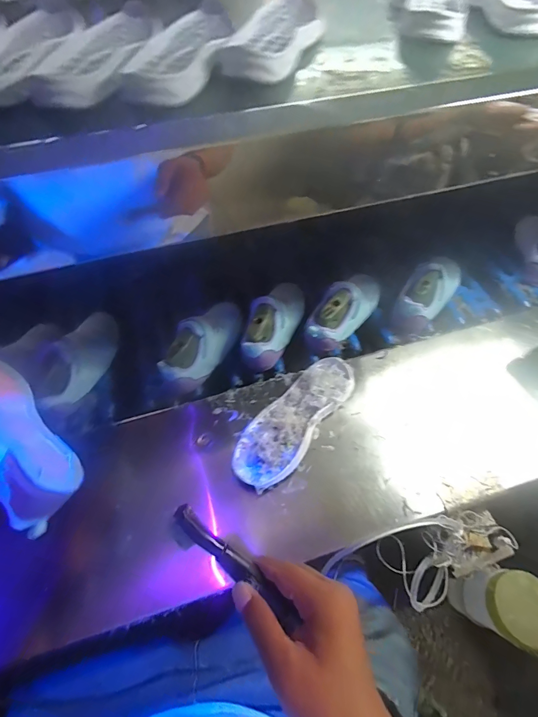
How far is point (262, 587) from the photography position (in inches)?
11.45

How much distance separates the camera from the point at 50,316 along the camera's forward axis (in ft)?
2.15

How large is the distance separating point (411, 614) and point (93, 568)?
848mm

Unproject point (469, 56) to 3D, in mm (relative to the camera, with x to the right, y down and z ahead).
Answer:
(219, -329, 389)

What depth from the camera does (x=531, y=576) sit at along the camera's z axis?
1.358 ft

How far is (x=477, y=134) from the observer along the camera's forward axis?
663 millimetres

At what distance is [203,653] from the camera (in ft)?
1.56

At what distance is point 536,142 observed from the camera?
61.8 centimetres

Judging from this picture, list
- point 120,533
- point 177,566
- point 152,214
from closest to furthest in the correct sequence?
1. point 120,533
2. point 177,566
3. point 152,214

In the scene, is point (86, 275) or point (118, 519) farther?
point (86, 275)

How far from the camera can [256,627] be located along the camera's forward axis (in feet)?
0.83

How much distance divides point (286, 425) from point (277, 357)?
143 mm

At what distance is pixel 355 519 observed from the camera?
44.4cm

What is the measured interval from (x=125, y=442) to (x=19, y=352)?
0.779ft

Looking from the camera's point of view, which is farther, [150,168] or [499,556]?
[150,168]

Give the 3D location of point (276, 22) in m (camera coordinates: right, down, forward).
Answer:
(0.008, -0.380, 0.402)

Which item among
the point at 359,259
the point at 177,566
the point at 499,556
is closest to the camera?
the point at 499,556

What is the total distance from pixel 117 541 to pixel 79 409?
20.6cm

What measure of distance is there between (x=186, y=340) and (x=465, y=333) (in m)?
0.44

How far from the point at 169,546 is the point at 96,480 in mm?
168

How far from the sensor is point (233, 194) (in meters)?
0.70

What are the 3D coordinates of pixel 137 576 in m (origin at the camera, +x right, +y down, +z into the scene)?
(-0.202, 0.335, 0.548)
